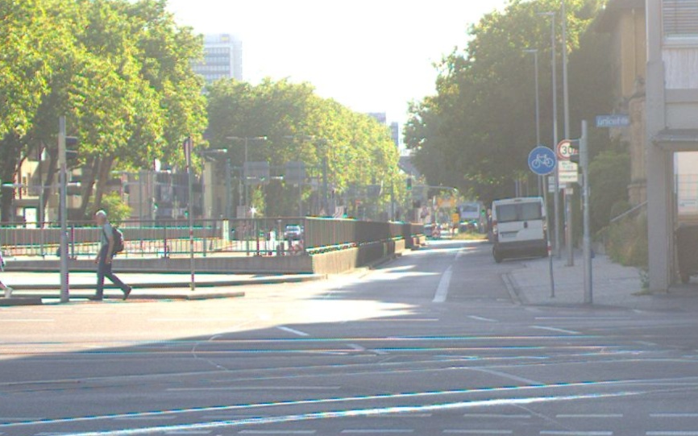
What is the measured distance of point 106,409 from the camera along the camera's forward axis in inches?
860

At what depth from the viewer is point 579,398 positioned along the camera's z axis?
2242 centimetres

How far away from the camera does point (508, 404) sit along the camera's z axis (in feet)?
70.5

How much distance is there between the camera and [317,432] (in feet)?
62.7

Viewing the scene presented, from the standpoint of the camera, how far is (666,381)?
2477cm

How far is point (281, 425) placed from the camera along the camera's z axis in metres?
19.9
